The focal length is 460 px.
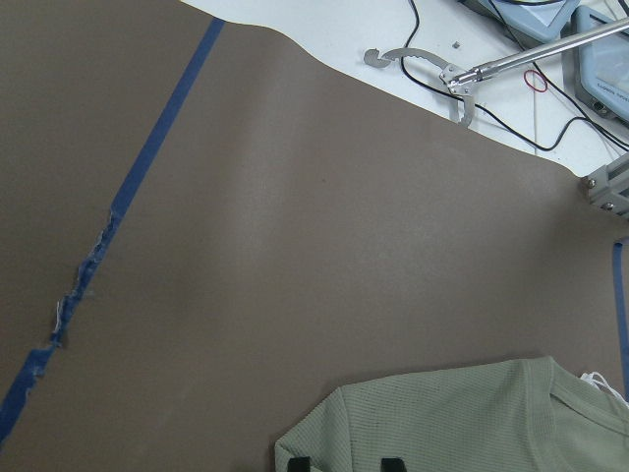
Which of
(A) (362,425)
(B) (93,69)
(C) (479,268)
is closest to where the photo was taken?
(A) (362,425)

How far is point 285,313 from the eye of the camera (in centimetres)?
29.1

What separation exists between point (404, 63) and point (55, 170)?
461 mm

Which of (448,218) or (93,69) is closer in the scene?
(93,69)

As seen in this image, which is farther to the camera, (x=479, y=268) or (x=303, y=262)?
(x=479, y=268)

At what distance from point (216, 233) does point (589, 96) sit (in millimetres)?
649

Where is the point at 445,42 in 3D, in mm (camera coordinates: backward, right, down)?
(-648, 185, -278)

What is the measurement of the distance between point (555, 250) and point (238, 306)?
0.278 metres

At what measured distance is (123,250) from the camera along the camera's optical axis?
0.906ft

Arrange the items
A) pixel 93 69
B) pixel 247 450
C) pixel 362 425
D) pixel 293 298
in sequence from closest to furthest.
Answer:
pixel 247 450
pixel 362 425
pixel 293 298
pixel 93 69

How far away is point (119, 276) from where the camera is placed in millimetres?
269

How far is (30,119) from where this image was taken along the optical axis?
0.292 metres

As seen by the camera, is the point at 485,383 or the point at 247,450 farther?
the point at 485,383

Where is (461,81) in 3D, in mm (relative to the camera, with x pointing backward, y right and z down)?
(-589, 188, -203)

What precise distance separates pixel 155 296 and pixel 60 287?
0.168 feet

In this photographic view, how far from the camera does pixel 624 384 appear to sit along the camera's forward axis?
355 mm

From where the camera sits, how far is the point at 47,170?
0.282 m

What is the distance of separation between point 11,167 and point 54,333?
10.9 cm

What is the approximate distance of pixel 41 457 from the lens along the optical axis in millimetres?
220

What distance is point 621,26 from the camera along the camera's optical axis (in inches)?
27.76

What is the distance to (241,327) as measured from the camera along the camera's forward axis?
0.913ft

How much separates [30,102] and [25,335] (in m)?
0.155

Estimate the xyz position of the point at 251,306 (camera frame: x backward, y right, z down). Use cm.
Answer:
(-28.6, -4.0, 4.2)
